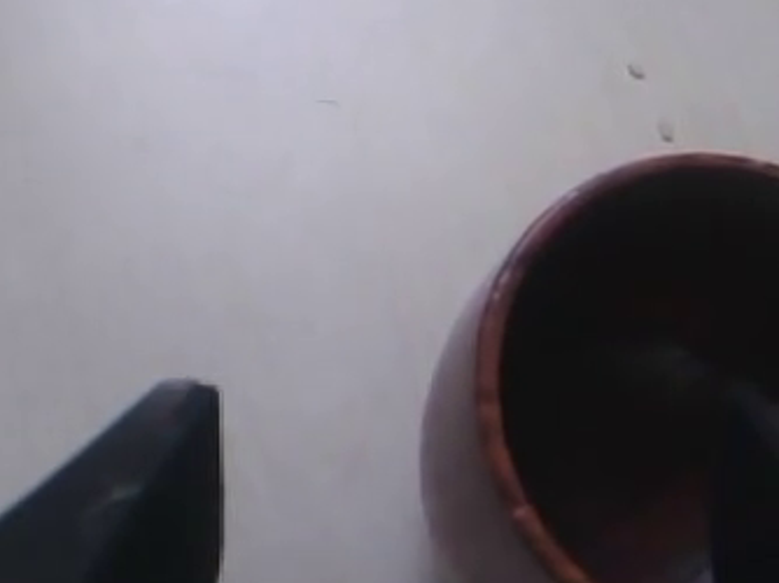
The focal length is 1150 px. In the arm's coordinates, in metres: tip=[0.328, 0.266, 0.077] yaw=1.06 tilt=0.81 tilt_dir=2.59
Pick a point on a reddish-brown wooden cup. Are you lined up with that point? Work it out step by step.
Reddish-brown wooden cup: pixel (544, 570)
Where the gripper would land if lowered straight down: (461, 503)
Gap right in the picture ≈ 0.009 m
Gap up in the picture ≈ -0.009 m
Picture right, in the arm's axes = (cos(yaw), sin(yaw)) = (cos(1.06), sin(1.06)) = (0.489, 0.872)
Picture up, in the arm's axes = (-sin(yaw), cos(yaw)) = (-0.872, 0.489)
Move = gap right × picture right + gap up × picture up = 0.009 × (0.489, 0.872) + (-0.009) × (-0.872, 0.489) = (0.012, 0.003) m
Target = tip + move = (0.328, 0.266) + (0.012, 0.003) = (0.340, 0.269) m
Length of the move = √(0.012² + 0.003²) = 0.012 m
Lined up (within 0.02 m)? 0.012 < 0.02, so yes
